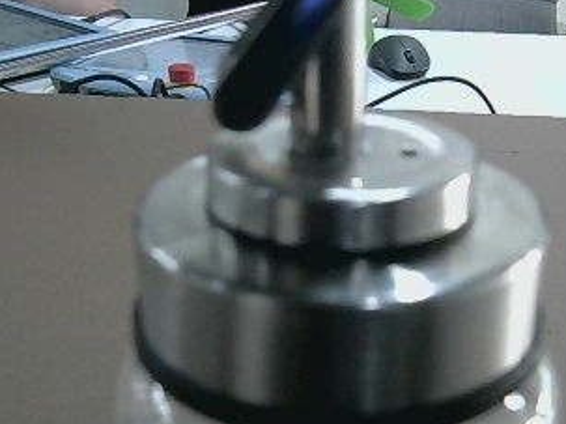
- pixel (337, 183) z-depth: 9 centimeters
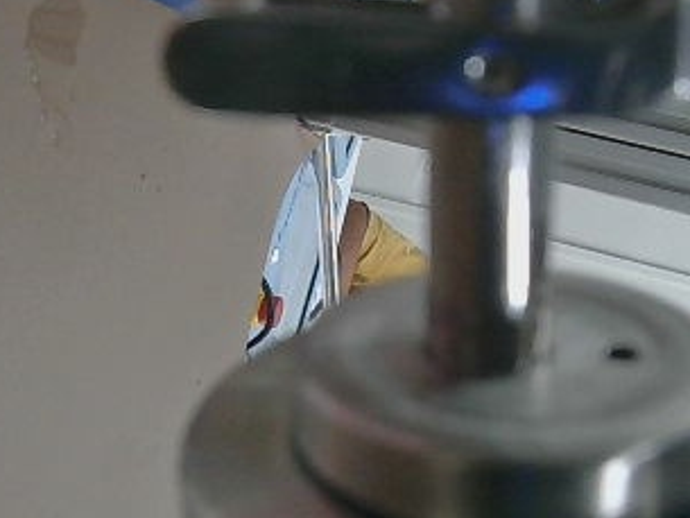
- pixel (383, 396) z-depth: 13 centimeters
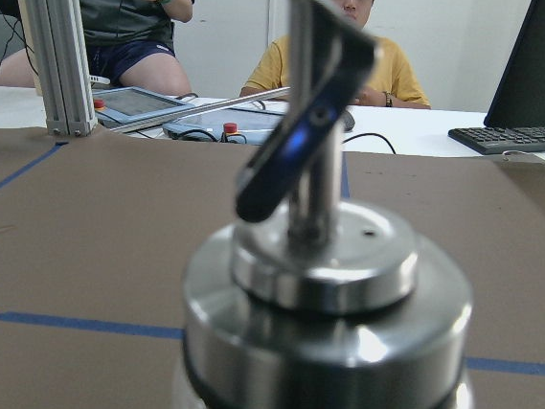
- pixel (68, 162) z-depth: 57 centimeters
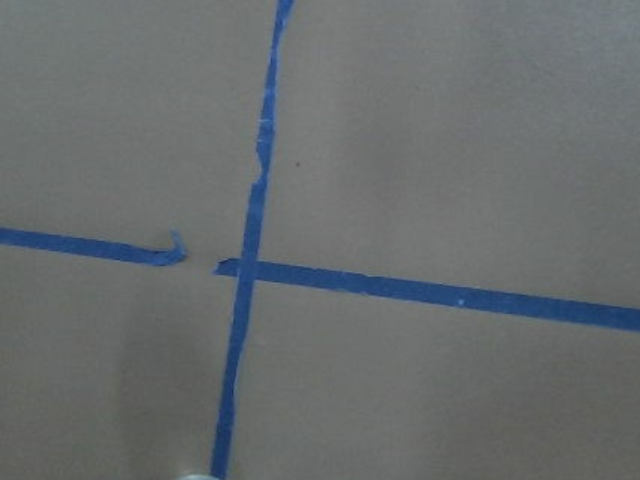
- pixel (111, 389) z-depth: 39 centimeters
